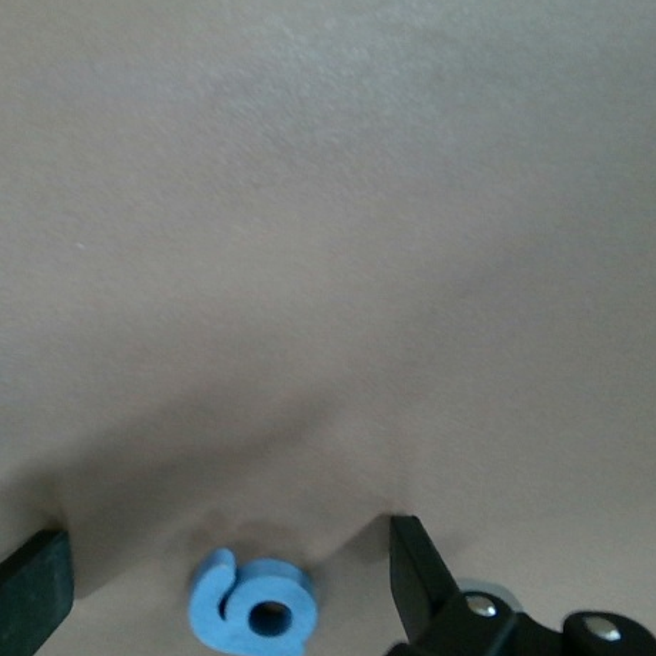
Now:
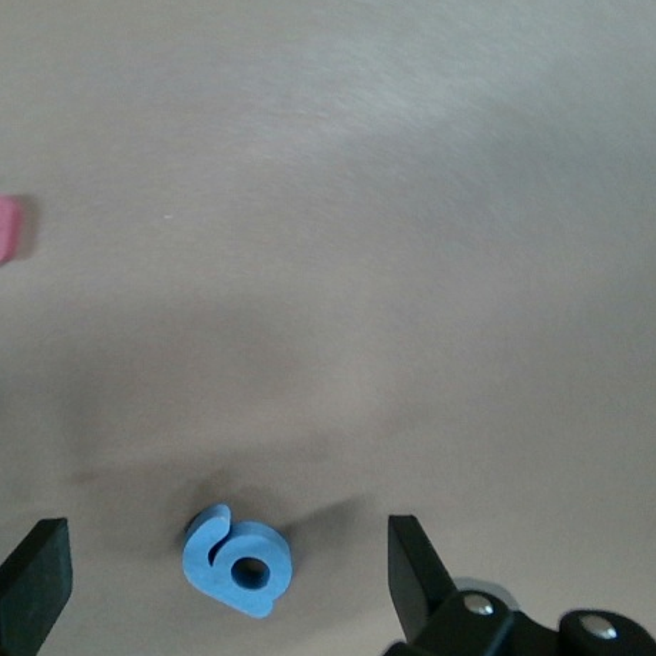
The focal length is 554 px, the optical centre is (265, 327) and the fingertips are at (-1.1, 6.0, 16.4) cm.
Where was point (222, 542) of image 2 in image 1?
[230, 591]
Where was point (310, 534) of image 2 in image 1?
[328, 559]
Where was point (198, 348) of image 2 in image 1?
[153, 384]
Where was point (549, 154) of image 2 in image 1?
[493, 75]
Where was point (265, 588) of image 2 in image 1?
[291, 631]
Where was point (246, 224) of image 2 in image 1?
[170, 233]
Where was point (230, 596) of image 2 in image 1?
[254, 649]
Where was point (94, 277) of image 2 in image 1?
[14, 332]
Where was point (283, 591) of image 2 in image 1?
[311, 629]
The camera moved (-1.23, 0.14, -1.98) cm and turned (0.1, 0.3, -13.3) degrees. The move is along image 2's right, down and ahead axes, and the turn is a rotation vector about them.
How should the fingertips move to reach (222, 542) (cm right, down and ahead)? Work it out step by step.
In image 1: (230, 591)
Lens distortion: small
Corrected for the turn = (230, 591) rotated by (-0.1, -0.3, 13.3) degrees = (167, 577)
Shift in x = 167 - 222 = -55 px
Pixels from centre = 167 - 265 = -98 px
Depth = (focal length * move right - pixels from centre * move ahead) / shift = (554 * (-1.23) - (-98) * (-1.98)) / (-55) = (-681.42 - 194.04) / (-55) = -875.46 / (-55) = 15.9 cm
Right of the camera = (x - centre x) * depth / focal length = (222 - 265) * 15.9 / 554 = -1.2 cm
Down from the camera = (y - centre y) * depth / focal length = (542 - 327) * 15.9 / 554 = 6.2 cm
From the fingertips = (right, down, depth) - fingertips = (-1.2, 6.2, 15.9) - (-1.1, 6.0, 16.4) = (-0.1, 0.2, -0.5) cm
Between the fingers? yes
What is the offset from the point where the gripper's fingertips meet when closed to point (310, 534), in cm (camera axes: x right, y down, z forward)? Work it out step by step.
In image 1: (328, 559)
Lens distortion: small
Corrected for the turn = (328, 559) rotated by (-0.1, -0.3, 13.3) degrees = (270, 568)
Shift in x = 270 - 310 = -40 px
Pixels from centre = 270 - 265 = 5 px
Depth = (focal length * move right - pixels from centre * move ahead) / shift = (554 * (-1.23) - 5 * (-1.98)) / (-40) = (-681.42 - (-9.9)) / (-40) = -671.52 / (-40) = 16.8 cm
Right of the camera = (x - centre x) * depth / focal length = (310 - 265) * 16.8 / 554 = 1.4 cm
Down from the camera = (y - centre y) * depth / focal length = (534 - 327) * 16.8 / 554 = 6.3 cm
From the fingertips = (right, down, depth) - fingertips = (1.4, 6.3, 16.8) - (-1.1, 6.0, 16.4) = (2.5, 0.3, 0.4) cm
Between the fingers? maybe
